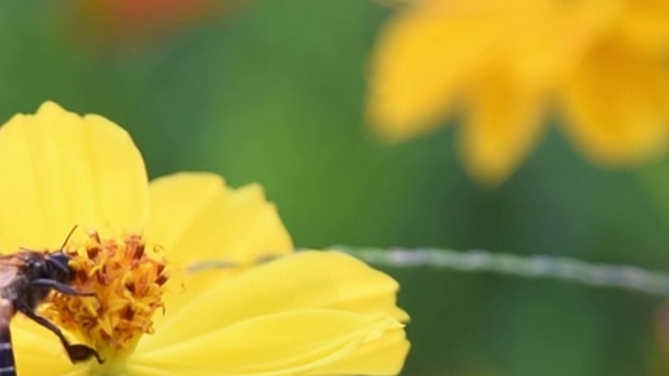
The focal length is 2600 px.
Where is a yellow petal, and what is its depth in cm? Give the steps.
Position in the image: (283, 325)
Edge pixels: (136, 353), (398, 308)
Size in pixels = sqrt((398 - 136)^2 + (353 - 308)^2) = 266 px
Physical size: about 2.1 cm
Distance from the camera = focal length * physical size / size in pixels = 2600 * 2.1 / 266 = 20.5 cm
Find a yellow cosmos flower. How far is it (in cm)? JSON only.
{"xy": [128, 329], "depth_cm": 21.3}
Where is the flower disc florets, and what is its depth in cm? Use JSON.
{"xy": [112, 293], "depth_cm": 21.5}
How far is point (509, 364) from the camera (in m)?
0.407
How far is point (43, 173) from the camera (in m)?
0.211
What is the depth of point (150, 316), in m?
0.215
